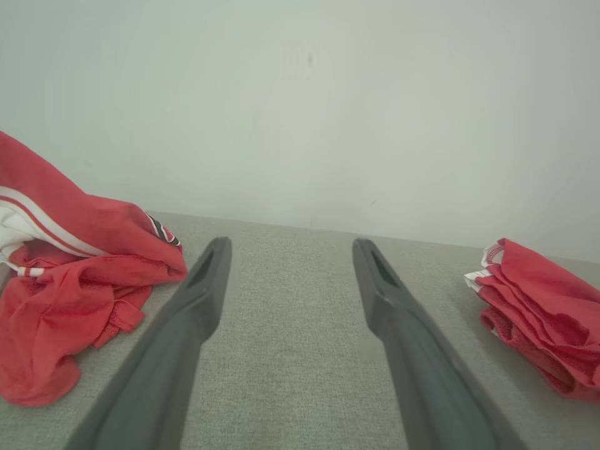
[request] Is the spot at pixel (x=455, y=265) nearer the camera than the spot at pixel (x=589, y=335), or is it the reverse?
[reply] spot at pixel (x=589, y=335)
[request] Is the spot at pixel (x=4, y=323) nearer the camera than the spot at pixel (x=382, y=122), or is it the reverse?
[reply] spot at pixel (x=4, y=323)
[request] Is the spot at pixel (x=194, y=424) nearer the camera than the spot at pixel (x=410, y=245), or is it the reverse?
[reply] spot at pixel (x=194, y=424)
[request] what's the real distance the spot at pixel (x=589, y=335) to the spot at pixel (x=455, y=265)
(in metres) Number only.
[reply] 0.211
